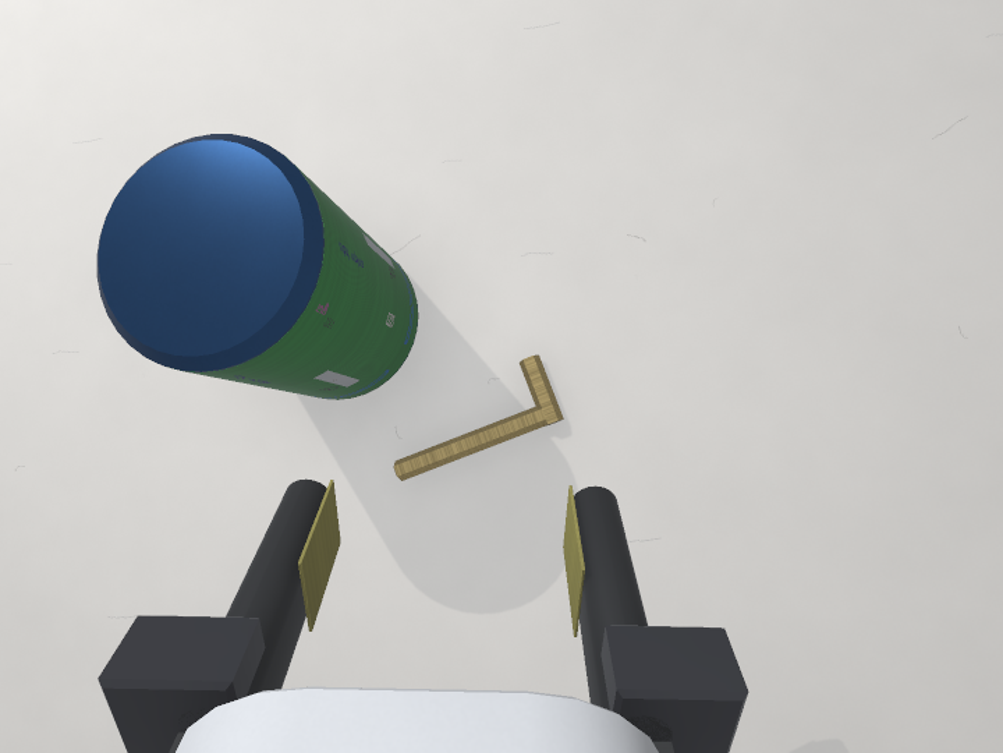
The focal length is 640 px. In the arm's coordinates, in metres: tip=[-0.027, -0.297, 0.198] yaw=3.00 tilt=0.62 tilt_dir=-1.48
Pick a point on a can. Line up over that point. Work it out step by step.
Can: pixel (251, 274)
Where the gripper would land, going straight down: (508, 489)
Gap right in the image ≈ -0.062 m
Gap up in the image ≈ 0.065 m
Image right, in the arm's axes = (cos(yaw), sin(yaw)) = (cos(3.00), sin(3.00)) = (-0.990, 0.141)
Image up, in the arm's axes = (-sin(yaw), cos(yaw)) = (-0.141, -0.990)
Move = gap right × image right + gap up × image up = -0.062 × (-0.990, 0.141) + 0.065 × (-0.141, -0.990) = (0.052, -0.073) m
Target = tip + move = (-0.027, -0.297) + (0.052, -0.073) = (0.025, -0.370) m
Length of the move = √(0.052² + (-0.073)²) = 0.090 m
Lined up already (within 0.02 m)? 0.090 ≥ 0.02, so no
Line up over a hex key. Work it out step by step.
Hex key: pixel (492, 431)
Where the gripper would land, going straight down: (508, 489)
Gap right in the image ≈ -0.006 m
Gap up in the image ≈ 0.024 m
Image right, in the arm's axes = (cos(yaw), sin(yaw)) = (cos(3.00), sin(3.00)) = (-0.990, 0.141)
Image up, in the arm's axes = (-sin(yaw), cos(yaw)) = (-0.141, -0.990)
Move = gap right × image right + gap up × image up = -0.006 × (-0.990, 0.141) + 0.024 × (-0.141, -0.990) = (0.003, -0.025) m
Target = tip + move = (-0.027, -0.297) + (0.003, -0.025) = (-0.024, -0.322) m
Length of the move = √(0.003² + (-0.025)²) = 0.025 m
Lined up already (within 0.02 m)? 0.025 ≥ 0.02, so no
